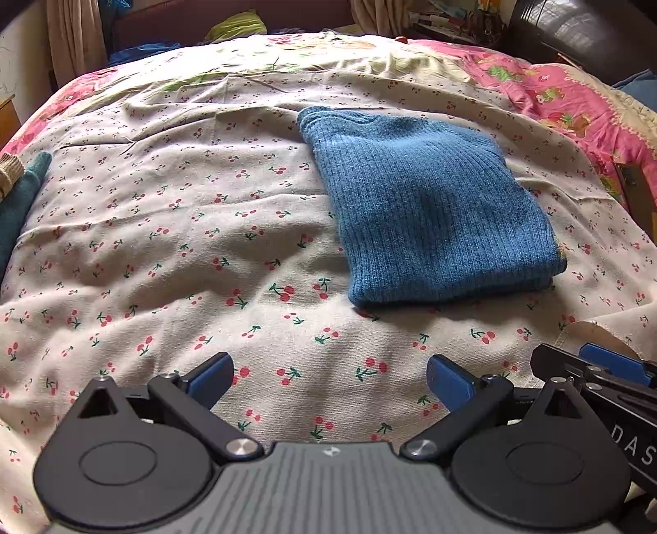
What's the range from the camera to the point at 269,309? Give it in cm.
20.5cm
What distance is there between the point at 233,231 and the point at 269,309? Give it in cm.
7.4cm
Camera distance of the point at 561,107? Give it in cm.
44.6cm
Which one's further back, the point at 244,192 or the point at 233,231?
the point at 244,192
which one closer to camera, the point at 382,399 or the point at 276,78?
the point at 382,399
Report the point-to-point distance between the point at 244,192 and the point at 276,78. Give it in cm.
33.4cm
